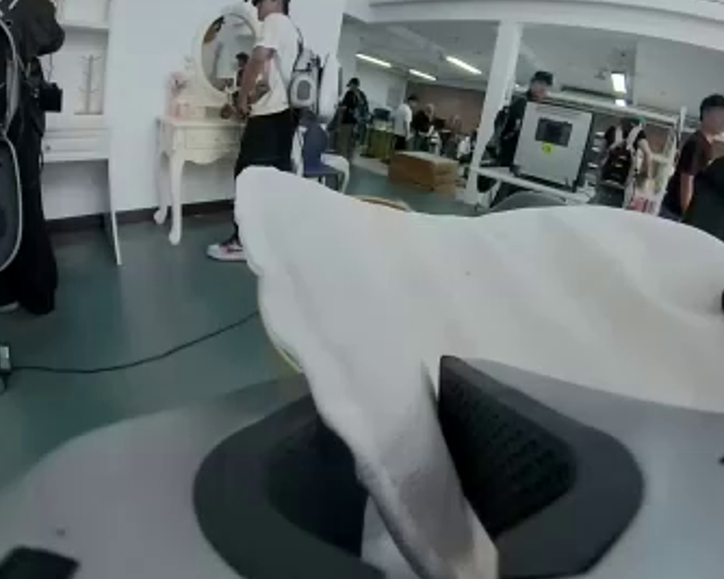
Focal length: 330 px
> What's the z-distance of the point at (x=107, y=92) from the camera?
4.8 feet
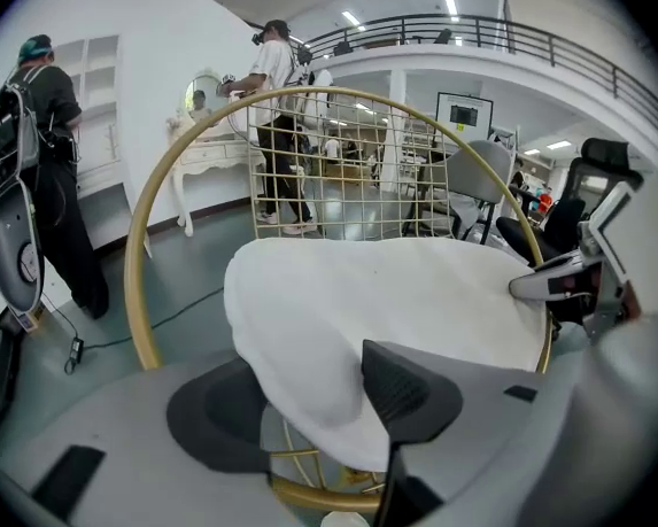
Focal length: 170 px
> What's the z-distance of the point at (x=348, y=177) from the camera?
11.1 feet
